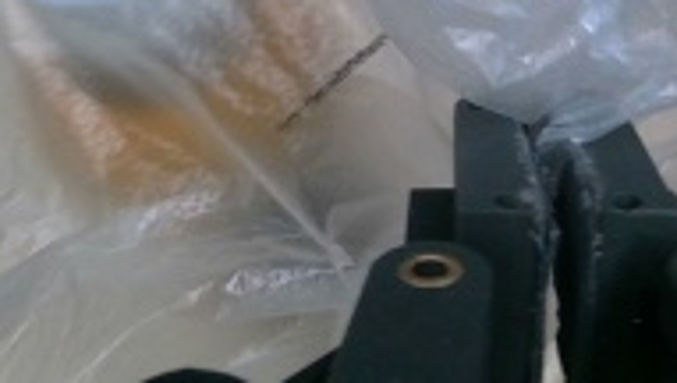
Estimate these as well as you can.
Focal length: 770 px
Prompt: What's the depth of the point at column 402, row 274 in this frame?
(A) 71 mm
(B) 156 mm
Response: (A)

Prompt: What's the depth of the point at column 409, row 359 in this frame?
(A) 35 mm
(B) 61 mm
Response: (B)

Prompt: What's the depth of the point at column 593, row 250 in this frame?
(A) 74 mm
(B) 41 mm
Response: (A)

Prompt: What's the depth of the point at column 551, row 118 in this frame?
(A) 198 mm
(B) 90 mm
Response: (B)

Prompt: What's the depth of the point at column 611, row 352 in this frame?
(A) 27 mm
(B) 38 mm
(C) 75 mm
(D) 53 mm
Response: (C)

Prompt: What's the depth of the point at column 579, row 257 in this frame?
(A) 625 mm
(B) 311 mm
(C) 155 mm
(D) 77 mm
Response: (D)

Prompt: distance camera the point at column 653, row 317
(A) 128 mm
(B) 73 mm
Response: (B)

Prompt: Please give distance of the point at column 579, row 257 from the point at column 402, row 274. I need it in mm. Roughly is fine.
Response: 19 mm

